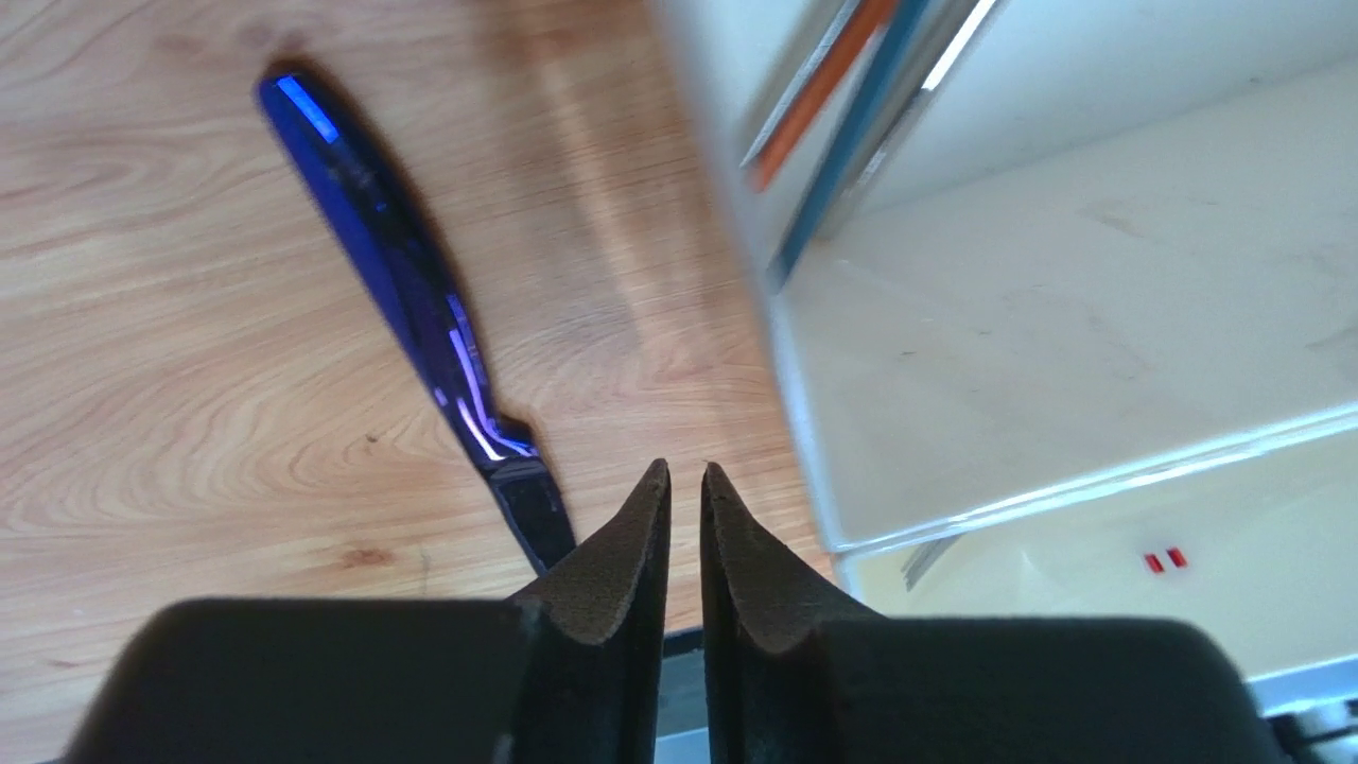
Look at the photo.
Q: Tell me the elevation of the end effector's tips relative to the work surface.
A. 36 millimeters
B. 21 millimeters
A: A
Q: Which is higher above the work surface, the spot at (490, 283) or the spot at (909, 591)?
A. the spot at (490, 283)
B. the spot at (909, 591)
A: B
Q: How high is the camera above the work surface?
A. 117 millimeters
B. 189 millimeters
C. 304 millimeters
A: A
